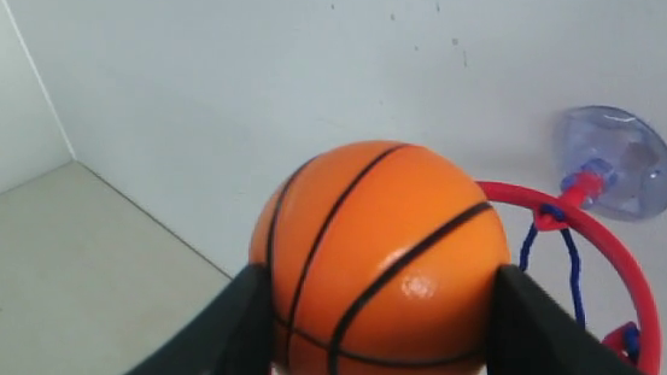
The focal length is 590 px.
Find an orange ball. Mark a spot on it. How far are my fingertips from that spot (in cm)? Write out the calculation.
Where the fingertips would meet: at (381, 308), depth ≈ 12.0 cm
Orange ball: at (381, 244), depth ≈ 10.6 cm
Ahead = object depth - fingertip depth = 10.6 - 12.0 = -1.4 cm
Right of the fingertips ≈ 0.0 cm
Down from the fingertips ≈ -1.5 cm
Total distance = √(ahead² + right² + down²) = √((-1.4)² + 0.0² + (-1.5)²) = 2.1 cm
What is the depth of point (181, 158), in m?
0.477
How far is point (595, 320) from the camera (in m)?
0.221
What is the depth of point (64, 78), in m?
0.640
